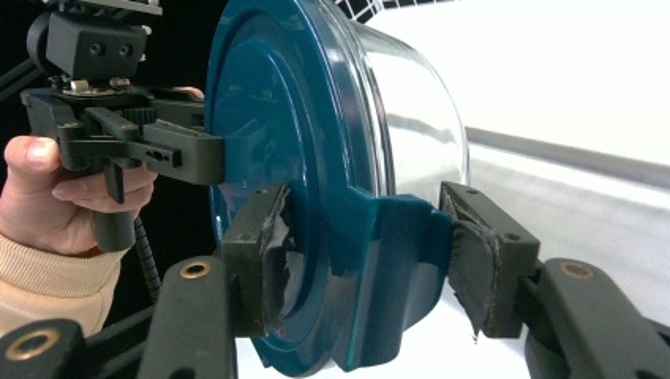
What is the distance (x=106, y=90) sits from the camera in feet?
0.69

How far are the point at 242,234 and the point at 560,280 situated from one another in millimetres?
60

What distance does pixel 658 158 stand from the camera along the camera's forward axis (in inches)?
12.76

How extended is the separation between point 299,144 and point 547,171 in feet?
1.20

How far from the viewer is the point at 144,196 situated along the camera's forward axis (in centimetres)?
23.8

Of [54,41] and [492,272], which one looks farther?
[54,41]

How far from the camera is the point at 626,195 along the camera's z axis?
313 mm

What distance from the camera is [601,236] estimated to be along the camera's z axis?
0.983 feet

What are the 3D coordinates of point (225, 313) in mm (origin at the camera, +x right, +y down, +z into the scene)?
(-17, 19, 53)

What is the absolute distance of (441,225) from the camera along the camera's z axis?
0.08 metres

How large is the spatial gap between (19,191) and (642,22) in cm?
68.3

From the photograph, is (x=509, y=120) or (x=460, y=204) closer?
(x=460, y=204)

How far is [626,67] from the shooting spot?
1.378ft

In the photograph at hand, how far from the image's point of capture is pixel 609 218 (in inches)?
12.05

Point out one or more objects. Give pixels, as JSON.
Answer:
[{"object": "glass bowl", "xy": [411, 101]}]

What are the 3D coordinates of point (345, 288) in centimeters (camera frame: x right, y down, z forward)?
(0.3, 2.3, 8.0)

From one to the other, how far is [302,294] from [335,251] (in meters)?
0.02

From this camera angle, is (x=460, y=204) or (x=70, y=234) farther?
(x=70, y=234)
